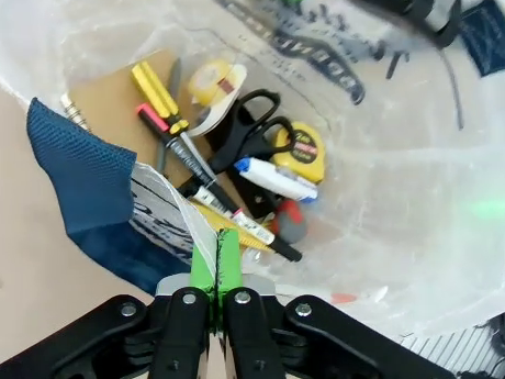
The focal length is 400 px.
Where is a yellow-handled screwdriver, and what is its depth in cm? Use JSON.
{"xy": [145, 77], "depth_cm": 34.1}
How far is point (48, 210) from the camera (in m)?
0.38
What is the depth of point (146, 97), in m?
0.34
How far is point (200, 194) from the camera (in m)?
0.33
